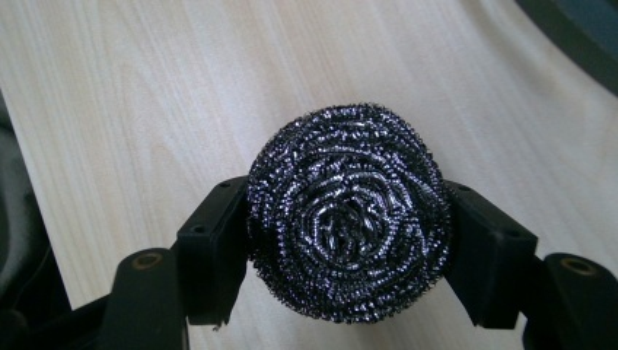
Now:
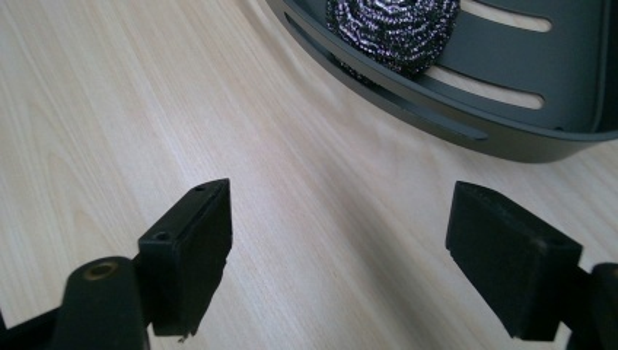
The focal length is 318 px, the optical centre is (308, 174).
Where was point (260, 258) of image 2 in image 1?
hidden
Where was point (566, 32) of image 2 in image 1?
out of view
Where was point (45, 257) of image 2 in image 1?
[111, 195]
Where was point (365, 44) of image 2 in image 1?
out of view
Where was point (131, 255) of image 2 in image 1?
hidden
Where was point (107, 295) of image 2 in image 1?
on the gripper
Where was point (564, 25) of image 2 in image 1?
out of view
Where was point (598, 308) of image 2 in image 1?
on the gripper
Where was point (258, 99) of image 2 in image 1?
[423, 39]
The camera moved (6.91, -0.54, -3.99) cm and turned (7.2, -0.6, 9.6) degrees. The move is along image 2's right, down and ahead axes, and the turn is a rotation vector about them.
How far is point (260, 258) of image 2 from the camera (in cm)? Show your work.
Same point in image 1: hidden, so can't triangulate
Estimated depth ≈ 16.6 cm
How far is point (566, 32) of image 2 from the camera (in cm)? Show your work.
Same point in image 1: out of view, so can't triangulate
Estimated depth ≈ 15.4 cm
